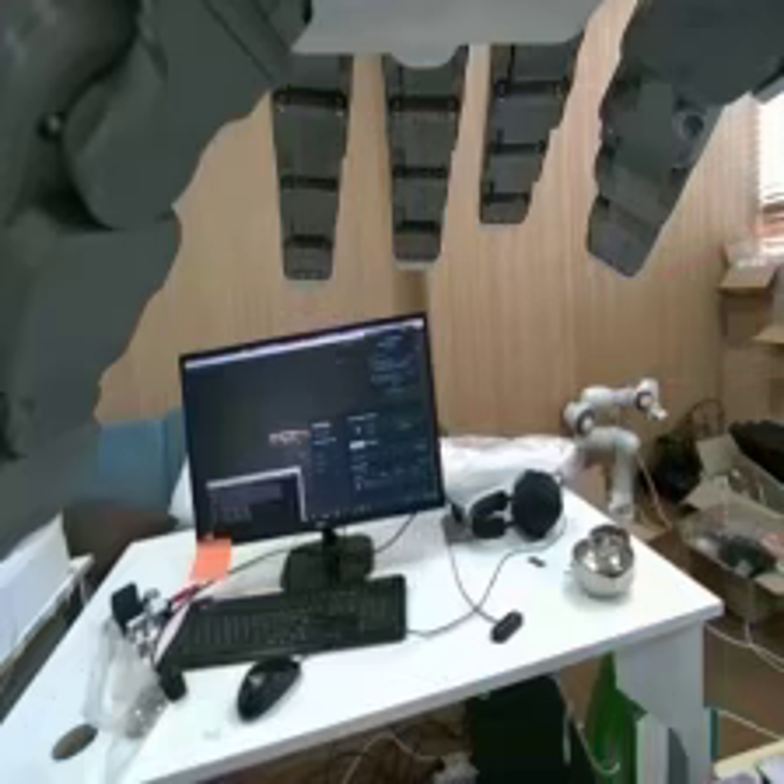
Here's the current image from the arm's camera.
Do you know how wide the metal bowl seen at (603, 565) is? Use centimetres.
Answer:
10.0
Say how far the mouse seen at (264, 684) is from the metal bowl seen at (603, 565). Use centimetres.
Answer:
59.3
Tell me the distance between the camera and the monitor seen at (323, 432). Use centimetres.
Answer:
102.5
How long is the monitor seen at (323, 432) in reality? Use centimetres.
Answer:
52.7
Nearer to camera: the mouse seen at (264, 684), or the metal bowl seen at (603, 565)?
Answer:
mouse
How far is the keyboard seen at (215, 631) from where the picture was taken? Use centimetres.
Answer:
87.7
